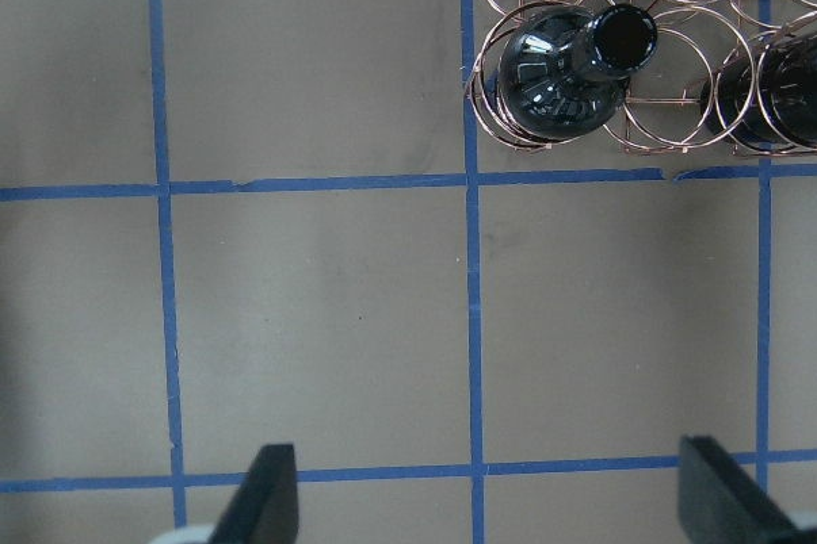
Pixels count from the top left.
The lateral offset of the bottle near 571,60 from the gripper fingertips is 49 millimeters to the right.
Along the gripper's pointing direction, the bottle near 571,60 lies ahead of the fingertips by 138 millimeters.
According to the wrist camera, the bottle near 571,60 sits relative to the claw's center line at 121 millimeters up.
